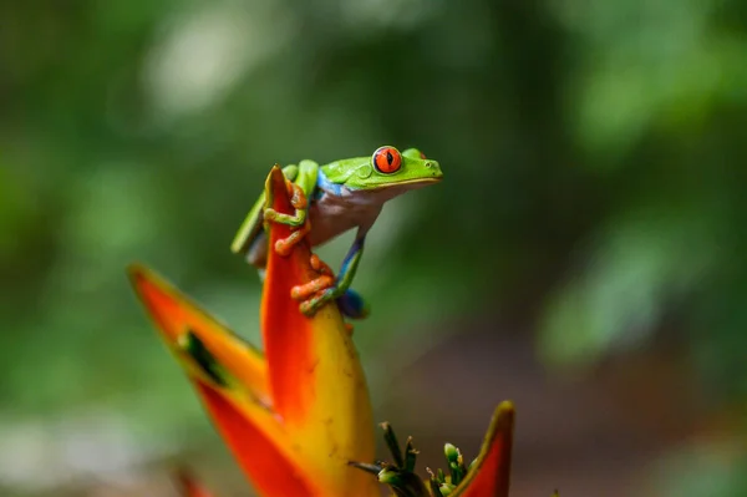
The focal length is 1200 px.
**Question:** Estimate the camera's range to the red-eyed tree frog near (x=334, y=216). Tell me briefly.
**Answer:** The red-eyed tree frog near (x=334, y=216) appears at a camera distance of 24.9 cm.

